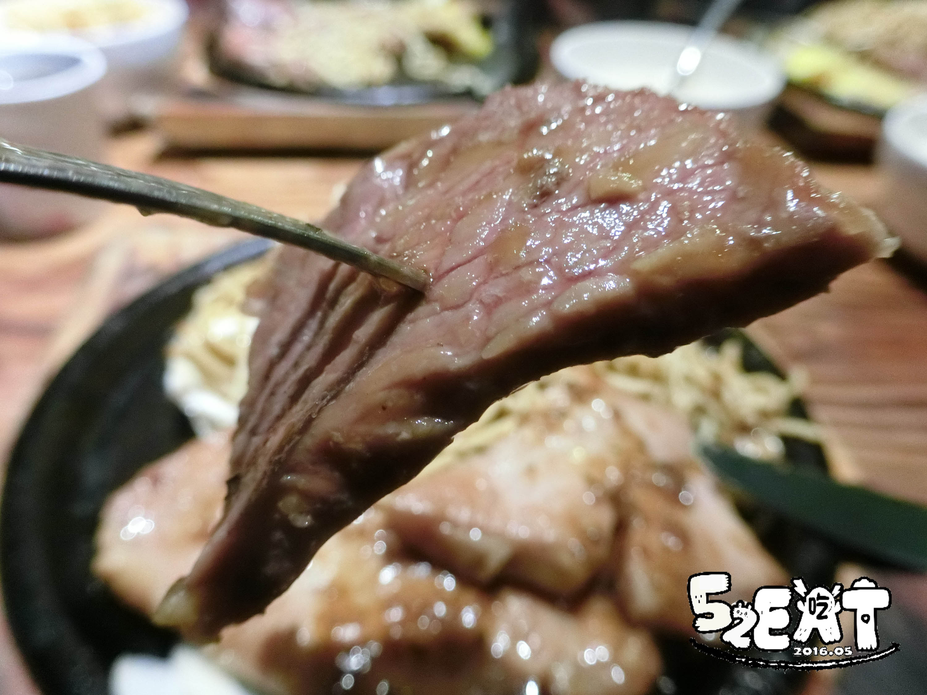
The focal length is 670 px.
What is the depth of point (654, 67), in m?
0.331
